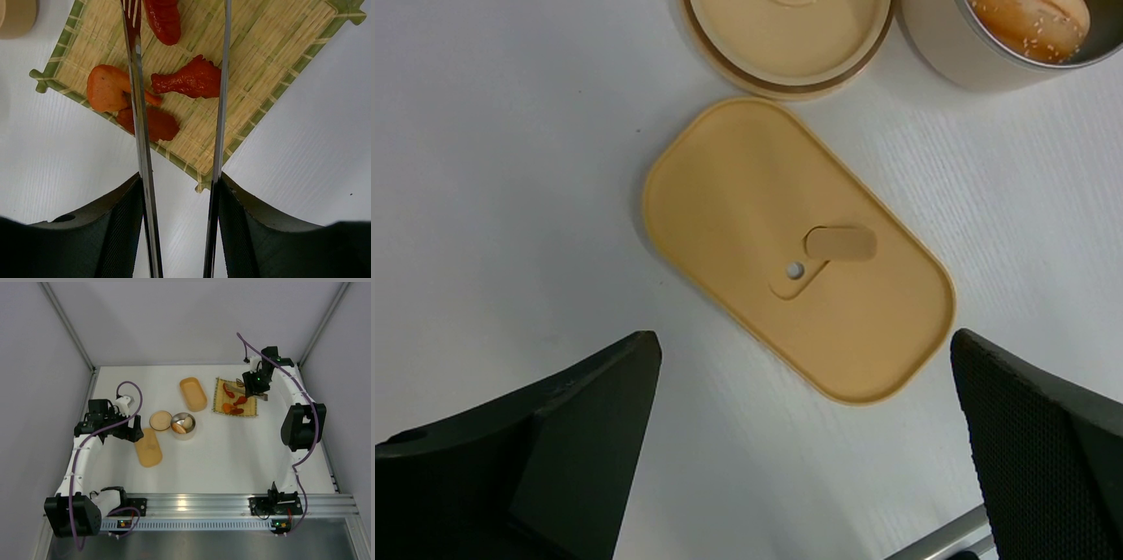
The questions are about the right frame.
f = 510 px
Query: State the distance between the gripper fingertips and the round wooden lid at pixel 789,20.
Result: 19.0 cm from the fingertips.
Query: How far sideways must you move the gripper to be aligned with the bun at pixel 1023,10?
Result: I'd say 10.2 cm to the right.
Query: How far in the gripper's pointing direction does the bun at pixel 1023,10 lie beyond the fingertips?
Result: It's 16.4 cm.
